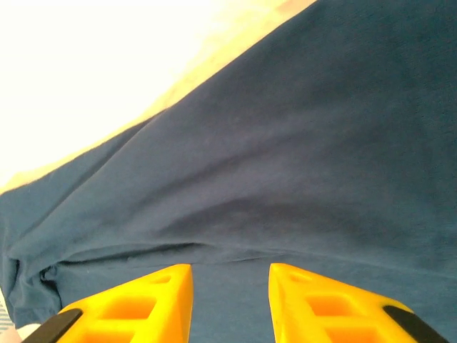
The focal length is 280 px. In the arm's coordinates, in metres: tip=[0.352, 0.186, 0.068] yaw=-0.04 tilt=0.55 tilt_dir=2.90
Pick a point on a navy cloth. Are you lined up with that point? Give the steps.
Navy cloth: pixel (310, 157)
Spot straight below the gripper: (287, 210)
Error right in the picture: about 0.009 m
Error up in the picture: about 0.028 m
Picture right, in the arm's axes = (cos(yaw), sin(yaw)) = (cos(-0.04), sin(-0.04)) = (0.999, -0.040)
Picture up, in the arm's axes = (-sin(yaw), cos(yaw)) = (0.040, 0.999)
Move = error right * picture right + error up * picture up = 0.009 * (0.999, -0.040) + 0.028 * (0.040, 0.999) = (0.010, 0.028) m
Target = tip + move = (0.352, 0.186) + (0.010, 0.028) = (0.362, 0.214) m
Distance to move = sqrt(0.010^2 + 0.028^2) = 0.030 m
Lined up (within 0.02 m)? 0.030 >= 0.02, so no
